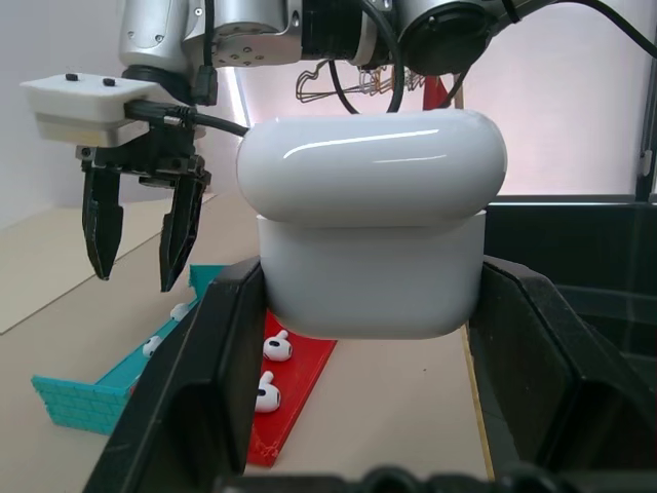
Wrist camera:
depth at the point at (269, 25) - 10.5 in.
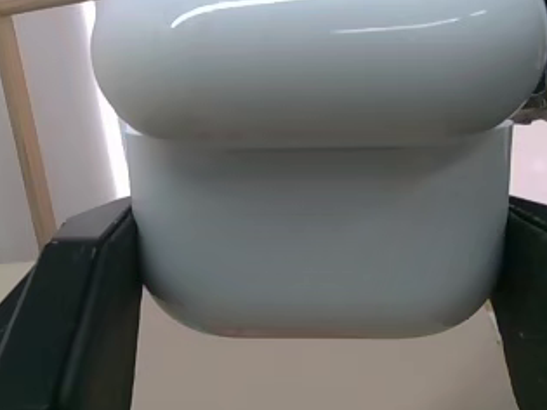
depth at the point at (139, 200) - 3.5 in.
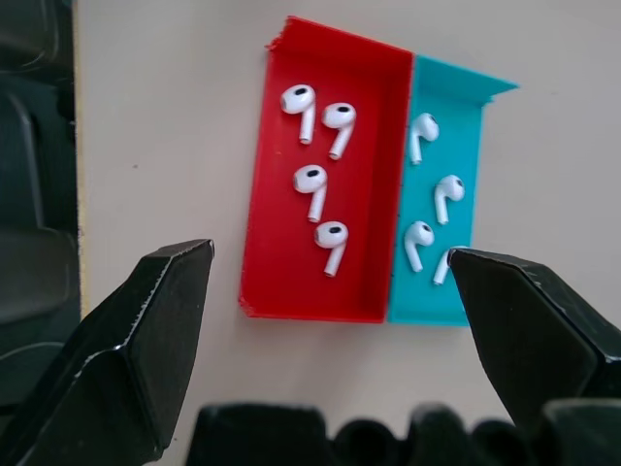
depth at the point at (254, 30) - 8.4 in.
